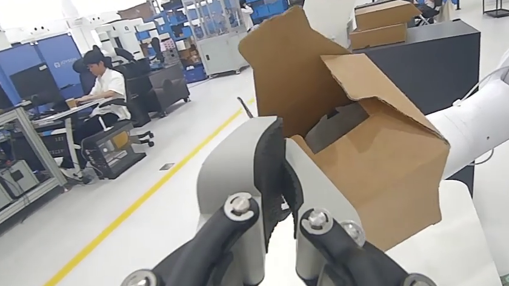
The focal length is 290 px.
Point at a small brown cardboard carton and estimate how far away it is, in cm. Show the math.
Pixel: (381, 23)
Opposite edges: (380, 3), (387, 43)
Apparent size = √((387 − 380)² + (43 − 3)²) = 41 px
True size ≈ 16.3 cm
Distance = focal length × true size / apparent size = 290 × 16.3 / 41 = 115.3 cm
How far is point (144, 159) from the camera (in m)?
3.10
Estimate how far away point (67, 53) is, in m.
6.26
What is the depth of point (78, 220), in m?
2.25
